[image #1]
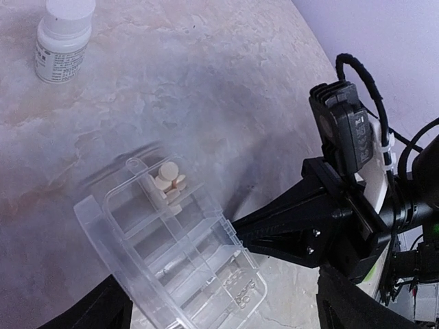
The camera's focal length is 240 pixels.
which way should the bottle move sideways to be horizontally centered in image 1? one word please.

right

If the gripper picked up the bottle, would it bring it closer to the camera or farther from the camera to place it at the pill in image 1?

farther

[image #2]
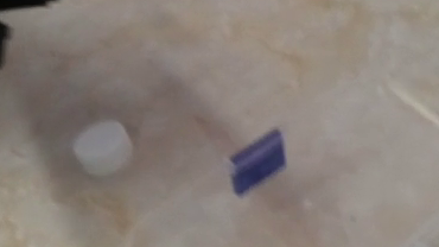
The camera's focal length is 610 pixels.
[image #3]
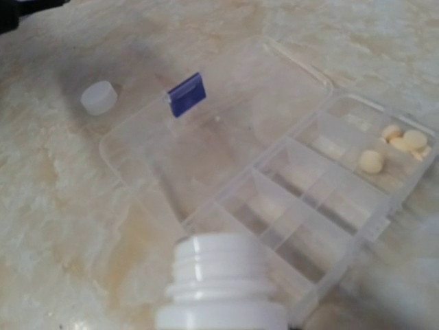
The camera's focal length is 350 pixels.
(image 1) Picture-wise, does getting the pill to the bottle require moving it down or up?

up

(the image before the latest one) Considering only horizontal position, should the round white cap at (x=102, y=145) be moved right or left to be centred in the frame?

right

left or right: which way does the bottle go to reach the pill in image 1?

right

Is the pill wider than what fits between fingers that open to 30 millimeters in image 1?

no

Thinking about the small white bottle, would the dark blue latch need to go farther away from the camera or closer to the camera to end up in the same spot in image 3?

closer

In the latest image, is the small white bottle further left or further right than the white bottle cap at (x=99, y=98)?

right

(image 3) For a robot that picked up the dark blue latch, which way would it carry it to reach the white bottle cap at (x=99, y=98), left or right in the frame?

left

